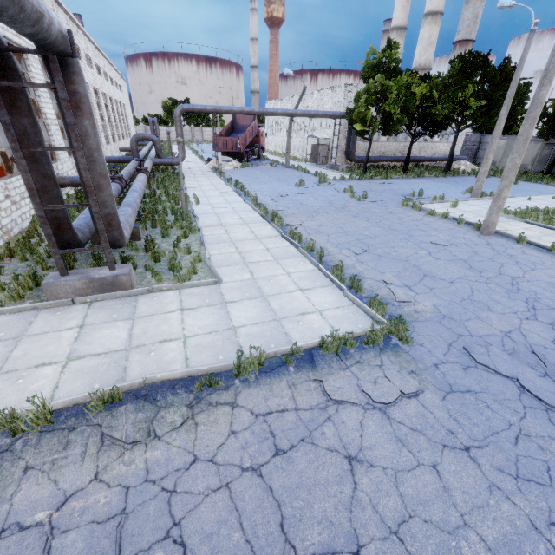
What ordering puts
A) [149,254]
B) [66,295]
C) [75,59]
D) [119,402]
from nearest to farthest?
[119,402] < [75,59] < [66,295] < [149,254]

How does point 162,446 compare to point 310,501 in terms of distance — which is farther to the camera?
point 162,446

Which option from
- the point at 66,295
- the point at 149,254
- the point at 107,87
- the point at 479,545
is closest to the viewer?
the point at 479,545

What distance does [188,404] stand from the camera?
4141 mm

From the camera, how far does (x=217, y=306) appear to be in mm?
6547

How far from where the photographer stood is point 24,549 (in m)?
2.72

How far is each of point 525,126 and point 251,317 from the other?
38.6ft

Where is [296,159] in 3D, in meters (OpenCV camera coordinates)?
(2.54, -16.14, 37.84)

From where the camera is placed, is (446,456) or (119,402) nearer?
(446,456)

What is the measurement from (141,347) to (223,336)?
5.02ft

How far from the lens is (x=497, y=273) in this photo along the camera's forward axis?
845cm

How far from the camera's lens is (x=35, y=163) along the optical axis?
563 centimetres

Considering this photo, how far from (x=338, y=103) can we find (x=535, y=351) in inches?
1223

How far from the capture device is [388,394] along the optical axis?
438 centimetres

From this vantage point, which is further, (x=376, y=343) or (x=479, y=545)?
(x=376, y=343)

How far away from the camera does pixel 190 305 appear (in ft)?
21.5

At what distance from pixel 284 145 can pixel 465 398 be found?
151ft

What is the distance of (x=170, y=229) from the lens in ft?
37.3

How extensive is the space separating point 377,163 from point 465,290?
98.2ft

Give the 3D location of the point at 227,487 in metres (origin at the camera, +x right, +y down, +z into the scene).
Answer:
(-0.58, 2.47, 3.25)

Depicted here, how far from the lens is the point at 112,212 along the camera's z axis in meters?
6.54

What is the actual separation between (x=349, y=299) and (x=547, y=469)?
421 cm

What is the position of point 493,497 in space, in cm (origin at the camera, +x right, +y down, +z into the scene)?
(252, 256, 323)
